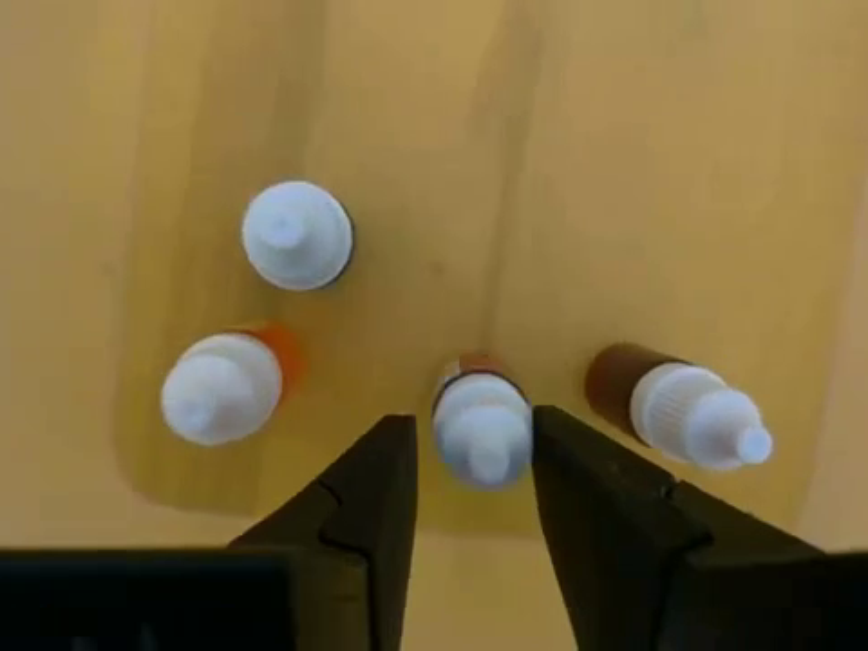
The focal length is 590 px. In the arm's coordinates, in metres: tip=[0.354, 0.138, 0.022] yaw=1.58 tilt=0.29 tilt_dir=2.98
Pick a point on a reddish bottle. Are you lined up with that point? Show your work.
Reddish bottle: at (480, 427)
Going straight down, the gripper lands at: (475, 427)
Gap right in the picture ≈ -0.002 m
Gap up in the picture ≈ 0.003 m
Picture right, in the arm's axes = (cos(yaw), sin(yaw)) = (cos(1.58), sin(1.58)) = (-0.009, 1.000)
Picture up, in the arm's axes = (-sin(yaw), cos(yaw)) = (-1.000, -0.009)
Move = gap right × picture right + gap up × picture up = -0.002 × (-0.009, 1.000) + 0.003 × (-1.000, -0.009) = (-0.003, -0.002) m
Target = tip + move = (0.354, 0.138) + (-0.003, -0.002) = (0.351, 0.136) m
Length of the move = √((-0.003)² + (-0.002)²) = 0.004 m
Lined up (within 0.02 m)? 0.004 < 0.02, so yes
